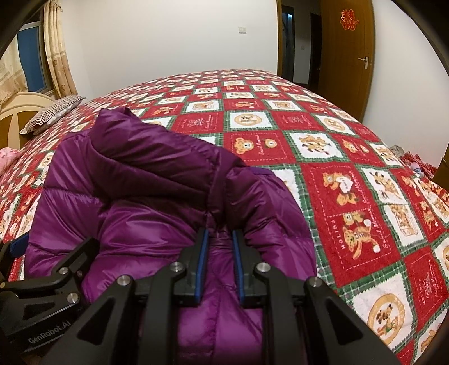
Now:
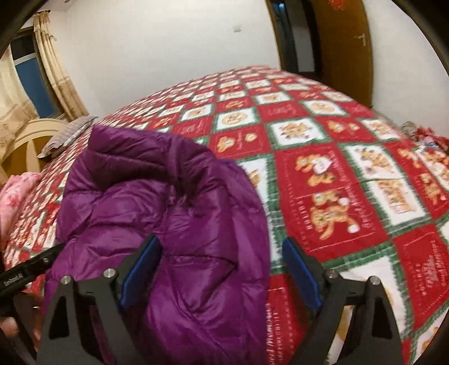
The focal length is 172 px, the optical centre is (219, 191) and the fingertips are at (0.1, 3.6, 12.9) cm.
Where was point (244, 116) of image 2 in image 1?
[259, 119]
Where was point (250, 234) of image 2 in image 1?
[302, 261]
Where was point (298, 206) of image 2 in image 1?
[332, 225]
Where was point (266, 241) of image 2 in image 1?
[314, 263]
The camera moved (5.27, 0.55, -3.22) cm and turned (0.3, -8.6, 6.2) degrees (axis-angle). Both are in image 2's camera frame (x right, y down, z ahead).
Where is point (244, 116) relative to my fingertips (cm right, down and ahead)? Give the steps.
Match in image 1: (259, 119)
Lens distortion: small
Corrected for the turn = (259, 119) rotated by (-0.3, 8.6, -6.2) degrees = (279, 111)
Disparity in x = 279 - 244 = 35 px
Pixels from centre = 279 - 219 = 60 px
Depth = (focal length * move right - pixels from centre * move ahead) / disparity = (172 * 5.27 - 60 * (-3.22)) / 35 = (906.44 - (-193.2)) / 35 = 1099.64 / 35 = 31.4 cm
Right of the camera ~ 4.9 cm
Down from the camera ~ -14.9 cm
Offset = (right, down, depth) - fingertips = (4.9, -14.9, 31.4) - (0.1, 3.6, 12.9) = (4.8, -18.5, 18.5) cm
Between the fingers? no
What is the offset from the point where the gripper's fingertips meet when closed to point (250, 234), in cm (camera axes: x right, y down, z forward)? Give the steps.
Match in image 1: (302, 261)
Lens distortion: too large to triangulate
Depth by eye ~ 12.0 cm
Right of the camera ~ 2.3 cm
Down from the camera ~ 3.1 cm
Offset = (right, down, depth) - fingertips = (2.3, 3.1, 12.0) - (0.1, 3.6, 12.9) = (2.2, -0.5, -0.9) cm
Between the fingers? maybe
